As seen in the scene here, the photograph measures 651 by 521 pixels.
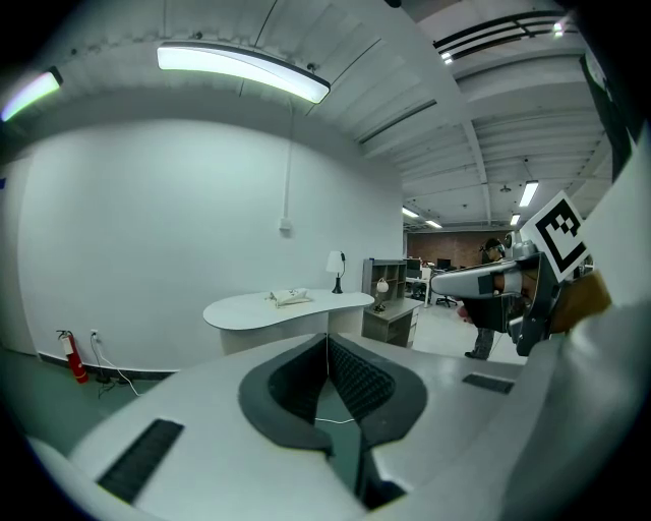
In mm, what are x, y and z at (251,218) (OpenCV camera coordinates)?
(-583, -337, 1120)

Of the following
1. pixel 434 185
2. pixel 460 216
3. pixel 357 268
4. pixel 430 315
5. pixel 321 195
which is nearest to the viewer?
pixel 321 195

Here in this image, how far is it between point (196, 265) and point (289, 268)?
28.89 inches

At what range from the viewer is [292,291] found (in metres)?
1.074

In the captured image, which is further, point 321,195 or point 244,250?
point 321,195

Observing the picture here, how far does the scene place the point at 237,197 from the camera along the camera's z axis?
1.044m

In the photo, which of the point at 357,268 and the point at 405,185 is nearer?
the point at 357,268

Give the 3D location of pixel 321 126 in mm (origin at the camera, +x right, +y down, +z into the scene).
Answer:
(-41, -1499, 1388)

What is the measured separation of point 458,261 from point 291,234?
597.3 cm

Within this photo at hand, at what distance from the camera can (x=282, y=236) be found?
1268mm

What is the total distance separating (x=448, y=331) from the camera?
7.440 feet

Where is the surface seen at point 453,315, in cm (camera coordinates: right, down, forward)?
(302.9, 131.2, 291.2)

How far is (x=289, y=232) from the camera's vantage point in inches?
51.23

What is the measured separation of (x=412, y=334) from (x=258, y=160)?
9.282 ft

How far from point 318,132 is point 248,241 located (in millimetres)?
1369

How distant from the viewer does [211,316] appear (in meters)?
0.664

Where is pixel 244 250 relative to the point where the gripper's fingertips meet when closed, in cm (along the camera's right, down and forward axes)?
(-63.7, -13.2, 99.9)

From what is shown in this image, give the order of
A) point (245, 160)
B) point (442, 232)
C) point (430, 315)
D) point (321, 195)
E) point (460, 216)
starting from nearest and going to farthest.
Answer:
point (245, 160)
point (321, 195)
point (430, 315)
point (460, 216)
point (442, 232)

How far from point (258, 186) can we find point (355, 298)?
47.02 inches

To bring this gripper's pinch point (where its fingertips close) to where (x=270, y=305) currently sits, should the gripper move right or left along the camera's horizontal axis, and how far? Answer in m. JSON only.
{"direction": "left", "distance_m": 0.363}

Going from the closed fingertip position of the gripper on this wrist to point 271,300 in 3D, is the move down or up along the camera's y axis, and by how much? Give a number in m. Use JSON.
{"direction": "down", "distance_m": 0.224}

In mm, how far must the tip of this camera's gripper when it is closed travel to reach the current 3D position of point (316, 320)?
1424

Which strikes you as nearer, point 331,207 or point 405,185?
point 331,207

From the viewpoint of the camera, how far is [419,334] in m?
2.280

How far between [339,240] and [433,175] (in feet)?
7.669

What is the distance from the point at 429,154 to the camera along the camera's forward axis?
1753 millimetres

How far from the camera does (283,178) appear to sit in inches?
48.31
